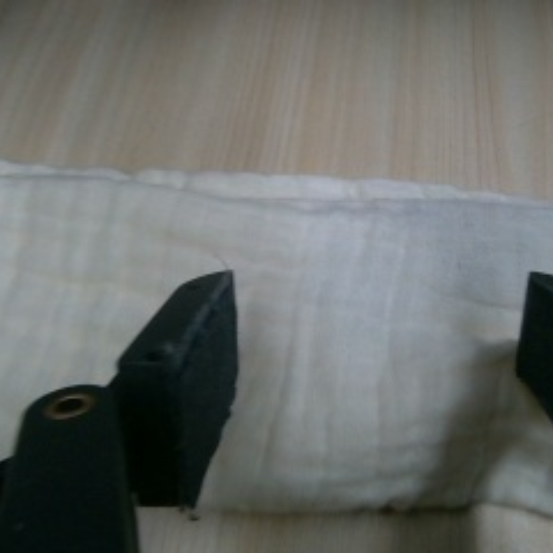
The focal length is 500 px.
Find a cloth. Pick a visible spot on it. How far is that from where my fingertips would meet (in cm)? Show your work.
Where the fingertips would meet: at (379, 309), depth: about 11.4 cm
Cloth: at (19, 263), depth: about 13.0 cm
Forward = object depth - fingertip depth = 13.0 - 11.4 = 1.6 cm
Right of the fingertips: about -9.3 cm
Down from the fingertips: about -1.1 cm
Distance = sqrt(forward^2 + right^2 + down^2) = sqrt(1.6^2 + (-9.3)^2 + (-1.1)^2) = 9.5 cm
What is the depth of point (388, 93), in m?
0.162
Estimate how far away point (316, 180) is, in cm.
14.6
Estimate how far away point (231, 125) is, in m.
0.154
